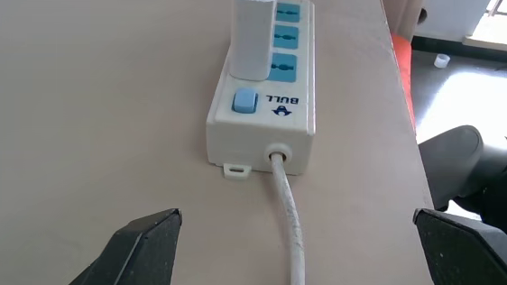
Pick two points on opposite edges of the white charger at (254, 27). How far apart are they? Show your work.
Physical size: about 2.1 cm
Edges: (232, 25), (272, 29)
Apparent size = sqrt((272 - 232)^2 + (29 - 25)^2) = 40 px
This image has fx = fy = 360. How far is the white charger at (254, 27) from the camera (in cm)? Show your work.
Depth = focal length * physical size / apparent size = 360 * 2.1 / 40 = 18.9 cm
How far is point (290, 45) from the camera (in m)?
0.225
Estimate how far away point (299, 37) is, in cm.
23.2
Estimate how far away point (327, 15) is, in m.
0.333
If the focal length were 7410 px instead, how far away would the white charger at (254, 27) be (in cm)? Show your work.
Depth = focal length * physical size / apparent size = 7410 * 2.1 / 40 = 389.0 cm
